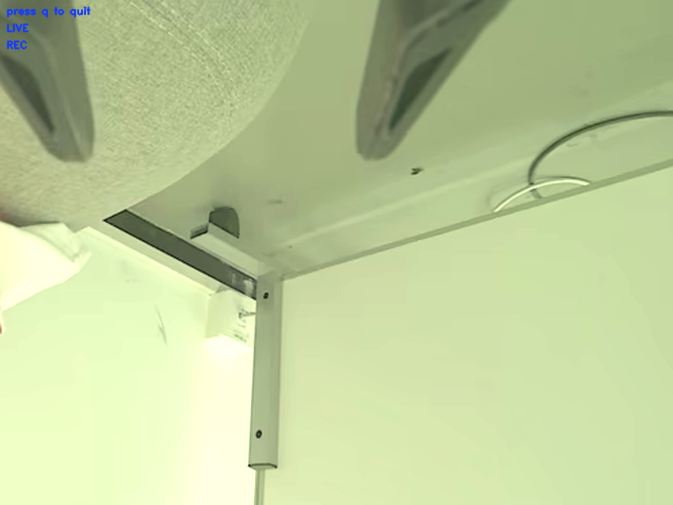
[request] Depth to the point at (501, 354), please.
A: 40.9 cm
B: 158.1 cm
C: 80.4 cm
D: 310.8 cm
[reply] C
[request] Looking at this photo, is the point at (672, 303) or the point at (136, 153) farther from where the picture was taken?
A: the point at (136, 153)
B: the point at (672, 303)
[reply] B
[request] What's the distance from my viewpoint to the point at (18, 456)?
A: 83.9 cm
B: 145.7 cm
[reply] A
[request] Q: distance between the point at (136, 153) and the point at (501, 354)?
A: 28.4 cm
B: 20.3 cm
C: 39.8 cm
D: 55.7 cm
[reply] D
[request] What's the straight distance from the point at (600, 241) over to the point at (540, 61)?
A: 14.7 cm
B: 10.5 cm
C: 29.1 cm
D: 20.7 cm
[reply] D
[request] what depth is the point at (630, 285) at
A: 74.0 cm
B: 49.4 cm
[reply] A
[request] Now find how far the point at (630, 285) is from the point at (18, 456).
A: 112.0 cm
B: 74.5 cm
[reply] B
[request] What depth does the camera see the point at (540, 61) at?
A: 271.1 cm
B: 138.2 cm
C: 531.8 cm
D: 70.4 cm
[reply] D
